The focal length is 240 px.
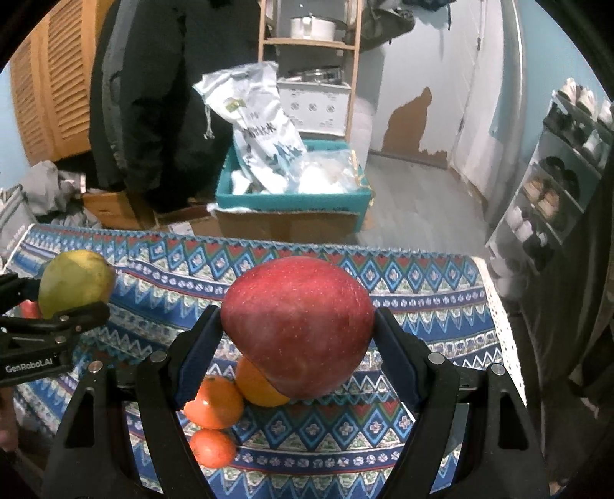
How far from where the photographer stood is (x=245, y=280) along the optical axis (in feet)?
0.343

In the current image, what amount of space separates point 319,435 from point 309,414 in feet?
0.094

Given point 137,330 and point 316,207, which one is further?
point 316,207

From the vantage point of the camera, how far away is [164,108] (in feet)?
1.472

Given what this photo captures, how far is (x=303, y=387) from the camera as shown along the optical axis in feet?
0.303

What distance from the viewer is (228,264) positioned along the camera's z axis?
329mm

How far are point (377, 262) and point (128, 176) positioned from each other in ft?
2.117

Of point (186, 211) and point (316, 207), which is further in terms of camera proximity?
point (186, 211)

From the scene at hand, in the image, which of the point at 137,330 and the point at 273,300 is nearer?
the point at 273,300

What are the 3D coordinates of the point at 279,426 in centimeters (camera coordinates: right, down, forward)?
(-1.8, 19.1, 20.2)

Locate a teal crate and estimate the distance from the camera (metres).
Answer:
(291, 202), 0.500 metres

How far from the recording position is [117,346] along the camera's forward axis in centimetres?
21.8

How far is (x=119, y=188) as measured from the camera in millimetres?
712

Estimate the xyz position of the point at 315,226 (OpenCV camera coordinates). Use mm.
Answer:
(44, -52, 557)

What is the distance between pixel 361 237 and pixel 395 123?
38.42 inches

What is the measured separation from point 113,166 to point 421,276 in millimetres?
833

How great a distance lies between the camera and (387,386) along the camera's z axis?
0.234m

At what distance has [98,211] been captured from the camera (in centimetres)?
76.9

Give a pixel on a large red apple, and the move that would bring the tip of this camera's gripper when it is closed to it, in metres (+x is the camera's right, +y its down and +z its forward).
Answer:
[297, 326], offset (-0.001, -0.006, -0.041)
